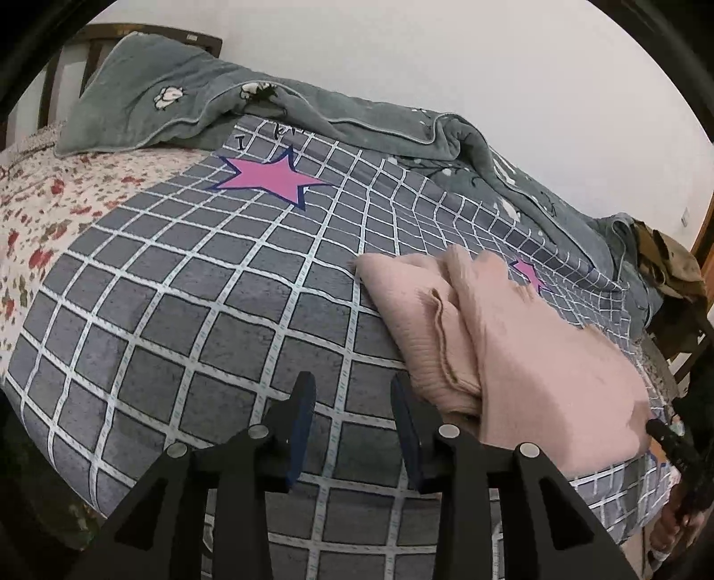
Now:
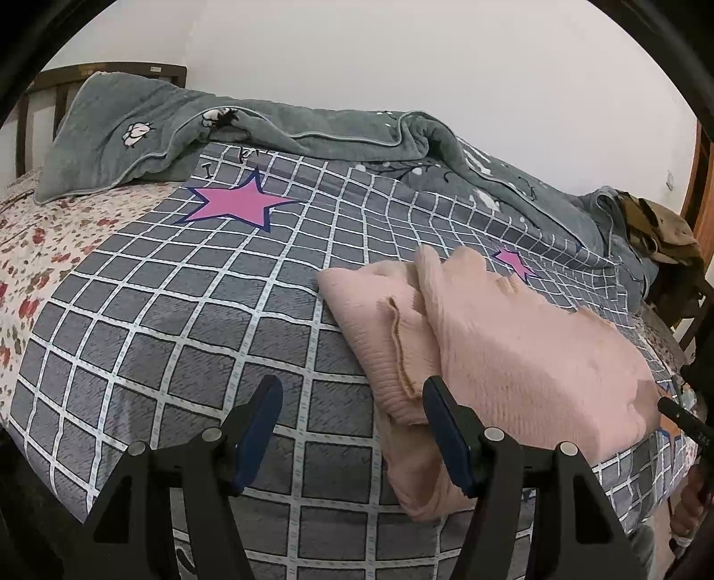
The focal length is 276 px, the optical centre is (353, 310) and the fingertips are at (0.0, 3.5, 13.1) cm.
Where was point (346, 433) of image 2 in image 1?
[383, 416]
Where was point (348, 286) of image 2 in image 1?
[390, 272]
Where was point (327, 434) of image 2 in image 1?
[364, 415]
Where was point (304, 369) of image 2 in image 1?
[344, 349]
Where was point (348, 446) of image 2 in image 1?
[384, 429]
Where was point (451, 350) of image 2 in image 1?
[487, 345]
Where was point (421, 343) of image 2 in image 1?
[459, 335]
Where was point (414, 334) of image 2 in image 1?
[453, 326]
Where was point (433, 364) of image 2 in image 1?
[469, 356]
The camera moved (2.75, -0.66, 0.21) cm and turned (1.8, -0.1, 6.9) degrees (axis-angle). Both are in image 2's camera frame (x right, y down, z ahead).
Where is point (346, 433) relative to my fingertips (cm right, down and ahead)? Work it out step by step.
Match in image 1: (383, 416)
Lens distortion: small
With the camera's turn undone = (383, 416) rotated by (-1.8, 0.1, -6.9) degrees = (397, 422)
Shift in x = 397 − 346 = 51 px
Pixels from centre = 397 − 353 = 44 px
Depth = (focal length × move right − pixels from centre × move ahead) / shift = (276 × 2.75 − 44 × 0.21) / 51 = (759 − 9.24) / 51 = 749.76 / 51 = 14.7 cm
Right of the camera ≈ -0.4 cm
Down from the camera ≈ 7.1 cm
Offset = (right, down, depth) − fingertips = (-0.4, 7.1, 14.7) − (0.0, 3.5, 13.1) = (-0.4, 3.6, 1.6) cm
Between the fingers? no
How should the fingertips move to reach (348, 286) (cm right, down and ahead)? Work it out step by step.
Match in image 1: (390, 272)
Lens distortion: small
With the camera's turn undone = (390, 272) rotated by (-1.8, 0.1, -6.9) degrees = (386, 277)
Shift in x = 386 − 348 = 38 px
Pixels from centre = 386 − 353 = 33 px
Depth = (focal length × move right − pixels from centre × move ahead) / shift = (276 × 2.75 − 33 × 0.21) / 38 = (759 − 6.93) / 38 = 752.07 / 38 = 19.8 cm
Right of the camera = (x − centre x) × depth / focal length = (348 − 353) × 19.8 / 276 = -0.4 cm
Down from the camera = (y − centre y) × depth / focal length = (286 − 310) × 19.8 / 276 = -1.7 cm
Offset = (right, down, depth) − fingertips = (-0.4, -1.7, 19.8) − (0.0, 3.5, 13.1) = (-0.4, -5.2, 6.7) cm
Between the fingers? no
